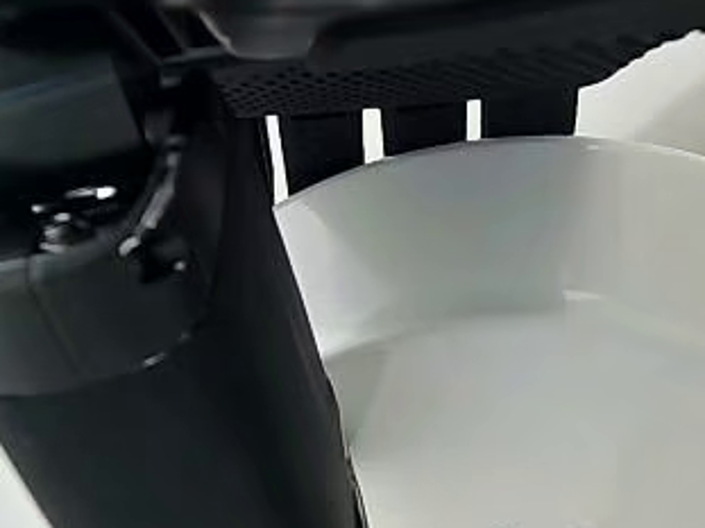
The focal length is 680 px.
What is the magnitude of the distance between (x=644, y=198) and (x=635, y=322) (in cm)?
1.9

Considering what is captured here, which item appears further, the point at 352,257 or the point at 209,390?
the point at 352,257

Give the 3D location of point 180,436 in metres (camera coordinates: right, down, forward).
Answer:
(-0.015, 0.015, 0.060)

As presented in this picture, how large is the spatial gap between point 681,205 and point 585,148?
16 millimetres

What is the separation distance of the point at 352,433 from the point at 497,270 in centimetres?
3.7

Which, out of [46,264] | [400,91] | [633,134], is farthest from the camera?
[633,134]

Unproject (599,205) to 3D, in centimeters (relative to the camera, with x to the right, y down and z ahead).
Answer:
(3.6, -0.9, 10.2)

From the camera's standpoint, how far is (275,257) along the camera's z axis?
6.6 cm

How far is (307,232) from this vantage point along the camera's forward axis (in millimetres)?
112

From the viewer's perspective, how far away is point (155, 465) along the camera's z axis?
6.1cm

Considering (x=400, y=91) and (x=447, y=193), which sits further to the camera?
(x=447, y=193)

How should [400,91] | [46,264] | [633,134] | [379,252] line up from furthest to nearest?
[633,134] → [379,252] → [400,91] → [46,264]

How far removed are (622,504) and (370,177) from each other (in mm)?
72

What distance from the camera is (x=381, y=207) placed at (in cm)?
10.9

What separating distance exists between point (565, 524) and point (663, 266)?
53 mm

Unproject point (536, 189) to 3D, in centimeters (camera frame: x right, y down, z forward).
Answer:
(2.7, -1.1, 10.4)

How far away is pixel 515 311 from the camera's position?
0.097 m

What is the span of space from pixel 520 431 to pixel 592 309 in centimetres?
2.6

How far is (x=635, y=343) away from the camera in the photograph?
0.327 ft

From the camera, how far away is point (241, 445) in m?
0.062

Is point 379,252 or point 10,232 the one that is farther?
point 379,252

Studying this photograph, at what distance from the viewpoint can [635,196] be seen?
10.3 cm

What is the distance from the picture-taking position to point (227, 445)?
2.41 inches
